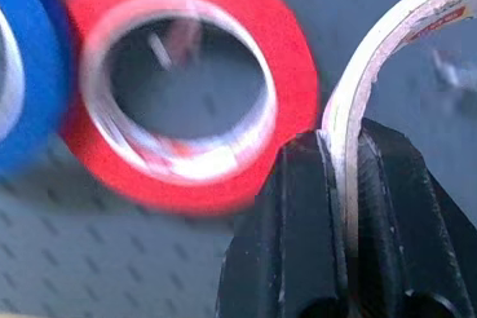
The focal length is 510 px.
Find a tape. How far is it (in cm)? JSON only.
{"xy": [102, 1], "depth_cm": 19.2}
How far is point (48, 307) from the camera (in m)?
0.317
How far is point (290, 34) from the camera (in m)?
0.200
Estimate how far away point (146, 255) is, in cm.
29.5
